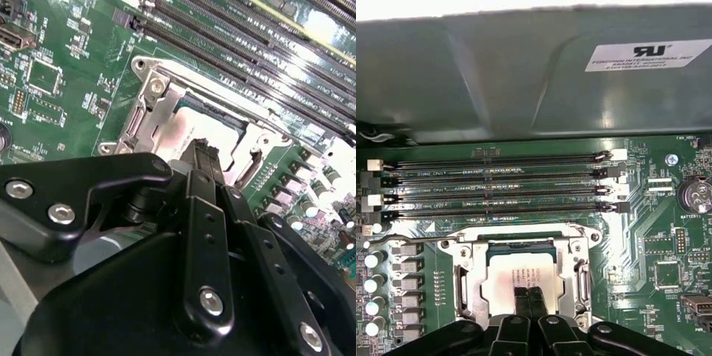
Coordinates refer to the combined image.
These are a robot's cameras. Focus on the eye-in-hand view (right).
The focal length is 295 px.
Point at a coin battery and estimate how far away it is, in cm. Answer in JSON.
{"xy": [696, 194], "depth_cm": 18.0}
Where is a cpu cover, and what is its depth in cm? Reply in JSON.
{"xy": [464, 275], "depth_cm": 18.1}
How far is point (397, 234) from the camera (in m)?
0.185
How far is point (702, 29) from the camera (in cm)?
6.8
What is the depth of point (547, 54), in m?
0.080
